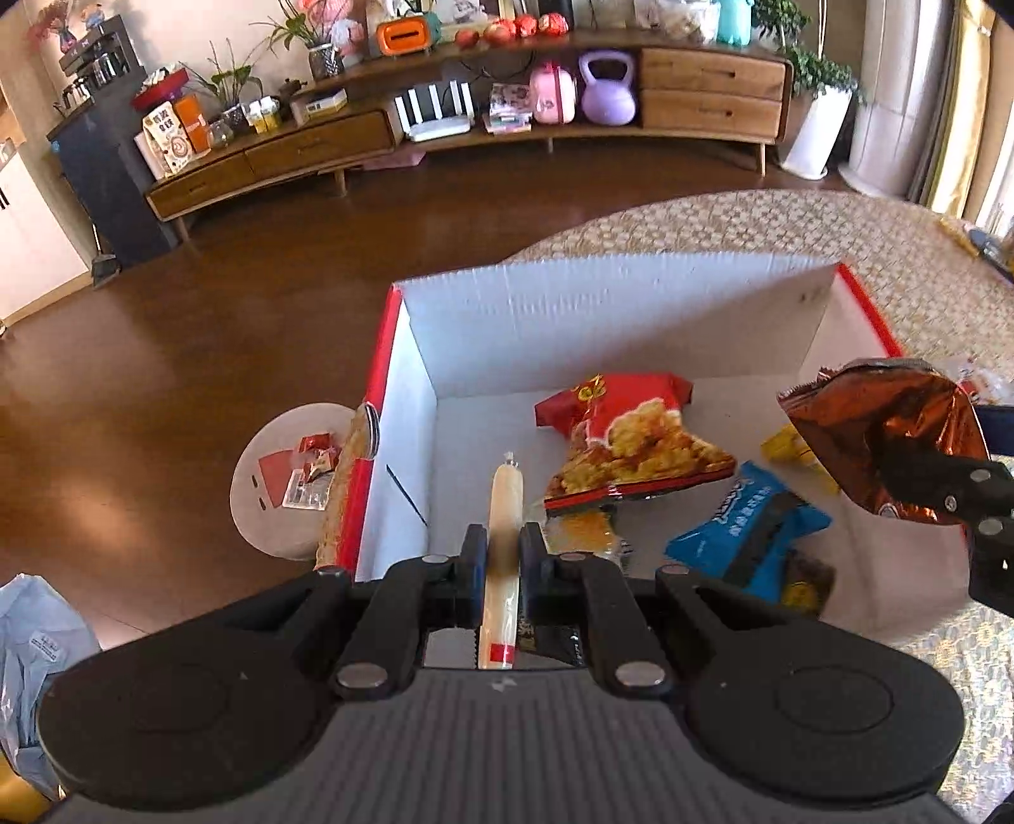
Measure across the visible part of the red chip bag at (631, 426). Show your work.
Actual size ≈ 6.6 cm
Endpoints: (623, 374), (642, 496)
Size in pixels = √((642 - 623)² + (496 - 374)²) = 123 px
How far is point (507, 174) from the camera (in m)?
1.491
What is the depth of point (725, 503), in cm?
23.2
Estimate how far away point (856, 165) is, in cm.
125.3
